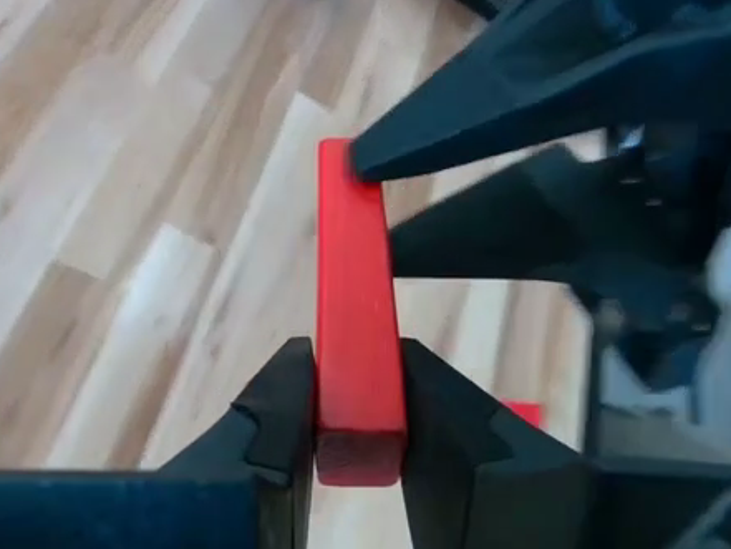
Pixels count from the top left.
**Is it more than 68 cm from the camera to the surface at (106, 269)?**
No

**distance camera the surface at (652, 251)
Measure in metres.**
I'd estimate 0.15 m.

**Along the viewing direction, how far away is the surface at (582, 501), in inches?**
Roughly 2 in.

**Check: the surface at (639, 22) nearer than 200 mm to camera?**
Yes

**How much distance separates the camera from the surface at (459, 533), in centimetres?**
Maybe 7 cm.

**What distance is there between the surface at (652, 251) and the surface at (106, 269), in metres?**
Around 0.26 m.

